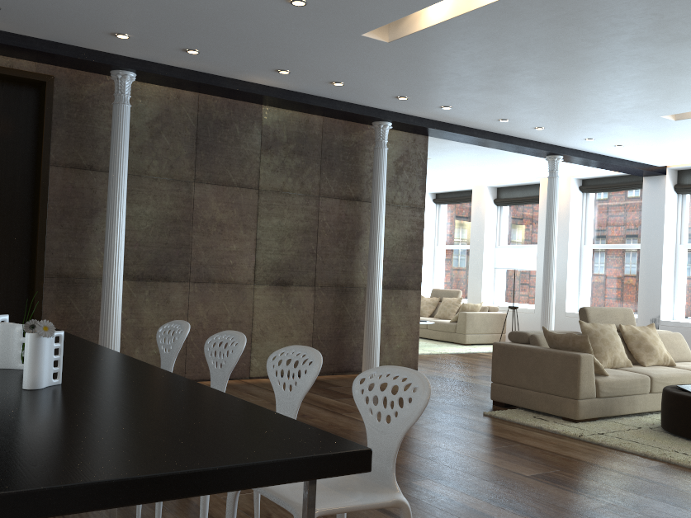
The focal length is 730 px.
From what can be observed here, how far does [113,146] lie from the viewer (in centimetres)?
663

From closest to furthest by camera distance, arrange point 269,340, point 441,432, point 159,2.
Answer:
point 159,2, point 441,432, point 269,340

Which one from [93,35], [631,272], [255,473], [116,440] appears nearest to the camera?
[255,473]

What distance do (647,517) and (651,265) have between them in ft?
27.3

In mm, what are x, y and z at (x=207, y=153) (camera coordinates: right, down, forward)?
(-1394, -1072, 7424)

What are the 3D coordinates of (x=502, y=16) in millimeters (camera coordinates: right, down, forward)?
(1090, -1684, 5088)

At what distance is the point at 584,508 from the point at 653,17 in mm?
3274

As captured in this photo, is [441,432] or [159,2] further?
[441,432]

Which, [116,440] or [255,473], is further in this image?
[116,440]

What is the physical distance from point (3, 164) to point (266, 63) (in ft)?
8.26

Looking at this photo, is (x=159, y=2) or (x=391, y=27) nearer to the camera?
(x=159, y=2)

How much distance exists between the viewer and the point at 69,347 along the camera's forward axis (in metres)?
3.64

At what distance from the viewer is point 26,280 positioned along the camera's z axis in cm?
670

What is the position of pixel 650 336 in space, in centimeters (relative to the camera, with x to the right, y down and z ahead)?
(306, 77, 731)

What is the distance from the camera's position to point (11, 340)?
2861 mm

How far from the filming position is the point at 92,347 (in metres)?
3.69

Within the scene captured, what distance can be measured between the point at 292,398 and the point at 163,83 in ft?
15.6

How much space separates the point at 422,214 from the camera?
354 inches

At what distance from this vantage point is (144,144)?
7.06 meters

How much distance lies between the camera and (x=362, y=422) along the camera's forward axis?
573 centimetres

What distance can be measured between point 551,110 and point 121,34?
14.5 ft

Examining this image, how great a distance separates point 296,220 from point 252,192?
23.9 inches

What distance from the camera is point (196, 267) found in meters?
7.37
